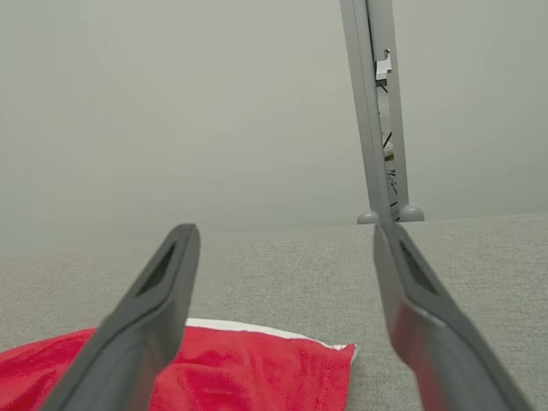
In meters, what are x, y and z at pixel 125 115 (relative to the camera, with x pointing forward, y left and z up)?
(0.763, 0.265, 0.159)

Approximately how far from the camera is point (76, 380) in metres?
0.07

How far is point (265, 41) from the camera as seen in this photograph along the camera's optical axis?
25.55 inches

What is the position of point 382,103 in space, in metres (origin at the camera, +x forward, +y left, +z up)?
(0.662, -0.168, 0.158)

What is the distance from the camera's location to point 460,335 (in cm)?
7.6

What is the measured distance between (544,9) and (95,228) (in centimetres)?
86.5

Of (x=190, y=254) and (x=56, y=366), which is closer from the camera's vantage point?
(x=190, y=254)

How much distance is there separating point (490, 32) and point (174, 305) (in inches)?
25.15

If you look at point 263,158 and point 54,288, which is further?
point 263,158

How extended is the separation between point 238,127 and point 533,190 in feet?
1.56

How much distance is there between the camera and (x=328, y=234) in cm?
46.0

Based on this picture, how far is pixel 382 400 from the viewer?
0.824ft

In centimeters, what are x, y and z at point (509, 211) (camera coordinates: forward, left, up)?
(68.8, -37.4, -1.0)

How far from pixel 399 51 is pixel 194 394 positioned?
0.54 meters

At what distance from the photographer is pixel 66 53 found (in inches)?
28.72

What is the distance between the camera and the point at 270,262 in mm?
419

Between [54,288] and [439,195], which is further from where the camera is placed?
[439,195]

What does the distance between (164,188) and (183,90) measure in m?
0.20

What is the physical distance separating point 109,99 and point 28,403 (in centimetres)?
58.2

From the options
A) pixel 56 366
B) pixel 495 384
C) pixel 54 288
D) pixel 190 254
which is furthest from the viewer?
pixel 54 288

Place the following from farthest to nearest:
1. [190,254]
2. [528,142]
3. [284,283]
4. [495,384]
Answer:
1. [528,142]
2. [284,283]
3. [190,254]
4. [495,384]

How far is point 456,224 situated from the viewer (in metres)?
0.42

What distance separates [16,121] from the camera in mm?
823
